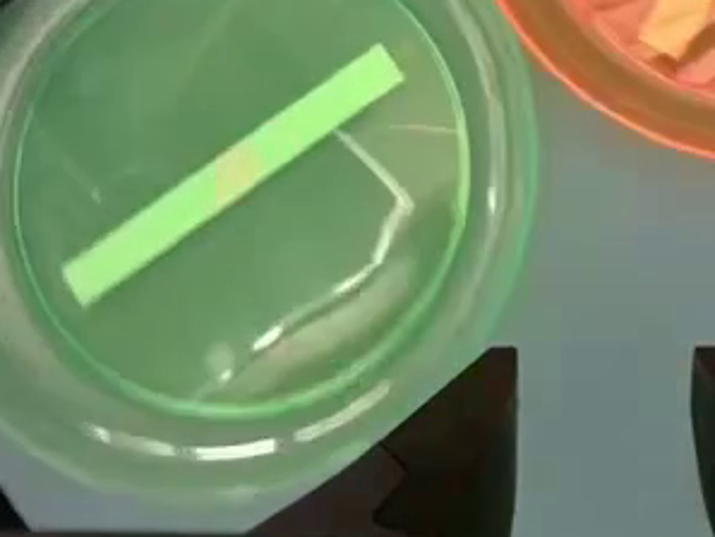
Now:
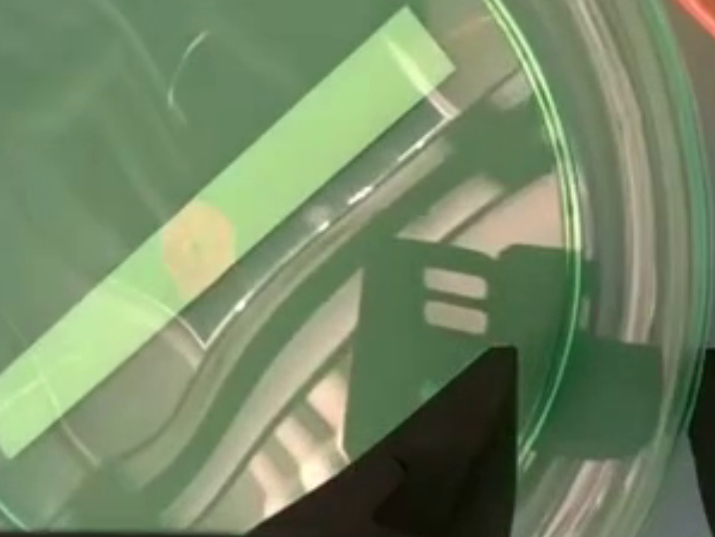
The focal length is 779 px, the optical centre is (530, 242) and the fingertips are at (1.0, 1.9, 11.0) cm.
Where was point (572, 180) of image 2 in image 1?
[464, 141]
